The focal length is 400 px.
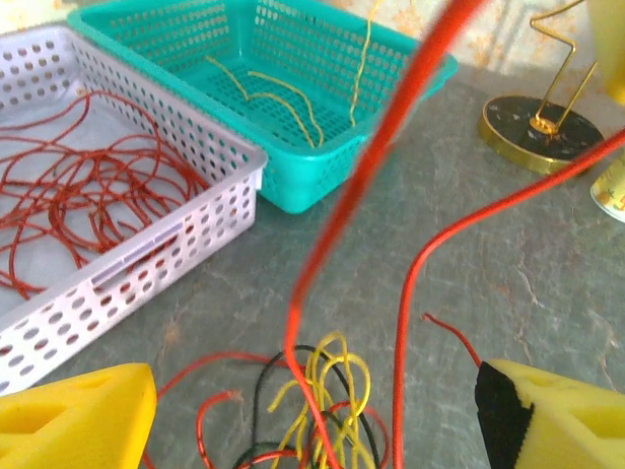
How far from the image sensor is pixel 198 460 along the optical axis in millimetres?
246

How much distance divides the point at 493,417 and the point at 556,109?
1.927 feet

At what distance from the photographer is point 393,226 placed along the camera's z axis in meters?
0.397

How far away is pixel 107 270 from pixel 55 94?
341mm

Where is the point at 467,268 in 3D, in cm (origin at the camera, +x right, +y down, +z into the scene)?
(14.3, 3.1, 37.1)

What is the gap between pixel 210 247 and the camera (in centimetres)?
33.9

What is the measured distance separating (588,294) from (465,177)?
0.173m

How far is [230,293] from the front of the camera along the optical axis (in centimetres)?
32.8

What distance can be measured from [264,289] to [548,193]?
345mm

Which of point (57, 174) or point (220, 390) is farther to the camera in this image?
point (57, 174)

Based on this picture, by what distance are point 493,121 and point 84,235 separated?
48.5 cm

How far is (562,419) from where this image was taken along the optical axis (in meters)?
0.064

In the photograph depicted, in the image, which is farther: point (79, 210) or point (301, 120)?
point (301, 120)

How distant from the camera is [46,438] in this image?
6.2cm

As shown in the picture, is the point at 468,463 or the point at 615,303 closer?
the point at 468,463

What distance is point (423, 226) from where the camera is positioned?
401 mm

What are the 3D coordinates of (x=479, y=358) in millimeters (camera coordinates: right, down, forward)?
(130, 97, 310)

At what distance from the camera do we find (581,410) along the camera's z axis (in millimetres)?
69

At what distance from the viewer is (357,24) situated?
0.468 metres

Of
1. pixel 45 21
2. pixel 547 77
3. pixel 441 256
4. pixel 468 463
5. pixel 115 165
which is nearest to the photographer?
pixel 468 463

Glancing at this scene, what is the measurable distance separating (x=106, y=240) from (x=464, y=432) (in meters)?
0.317

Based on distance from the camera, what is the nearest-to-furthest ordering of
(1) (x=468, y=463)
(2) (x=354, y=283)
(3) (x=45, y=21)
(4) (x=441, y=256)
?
(1) (x=468, y=463)
(2) (x=354, y=283)
(4) (x=441, y=256)
(3) (x=45, y=21)

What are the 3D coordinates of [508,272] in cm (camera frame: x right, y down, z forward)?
(18.2, 3.5, 37.2)
